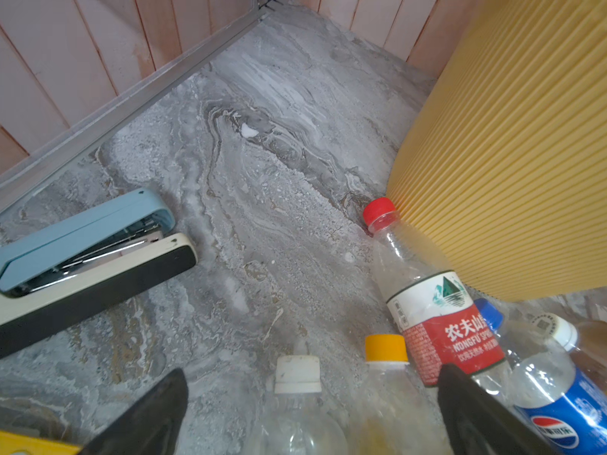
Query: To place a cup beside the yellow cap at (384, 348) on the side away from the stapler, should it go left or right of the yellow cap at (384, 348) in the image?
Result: right
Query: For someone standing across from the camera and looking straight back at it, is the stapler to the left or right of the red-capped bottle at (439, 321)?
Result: right
